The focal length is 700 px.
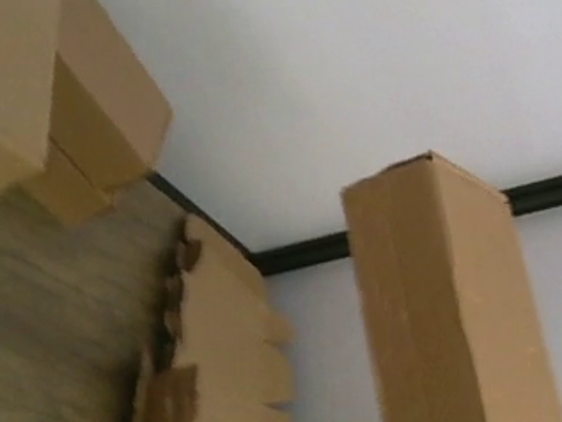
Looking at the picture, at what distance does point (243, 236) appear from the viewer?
0.992m

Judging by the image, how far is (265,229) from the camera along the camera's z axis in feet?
3.194

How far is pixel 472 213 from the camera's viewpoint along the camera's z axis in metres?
0.339

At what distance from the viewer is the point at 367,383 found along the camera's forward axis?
89.1 cm

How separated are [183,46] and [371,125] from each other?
0.226 meters

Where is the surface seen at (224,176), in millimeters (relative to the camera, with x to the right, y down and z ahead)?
(-68, -40, 861)

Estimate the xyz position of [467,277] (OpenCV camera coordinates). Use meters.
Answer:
(0.084, 0.030, 0.310)

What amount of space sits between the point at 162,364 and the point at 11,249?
0.199 m

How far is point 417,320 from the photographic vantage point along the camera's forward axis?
0.307 meters

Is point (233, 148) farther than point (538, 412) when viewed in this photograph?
Yes

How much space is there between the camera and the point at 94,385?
617 millimetres

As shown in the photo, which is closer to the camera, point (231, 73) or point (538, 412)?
point (538, 412)

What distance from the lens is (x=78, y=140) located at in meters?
0.578

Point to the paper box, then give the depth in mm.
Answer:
(460,362), 290 mm

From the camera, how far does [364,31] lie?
0.661 m

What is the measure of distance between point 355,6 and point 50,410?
432mm

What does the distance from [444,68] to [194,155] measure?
0.296 m

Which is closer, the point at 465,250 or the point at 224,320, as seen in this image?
the point at 465,250
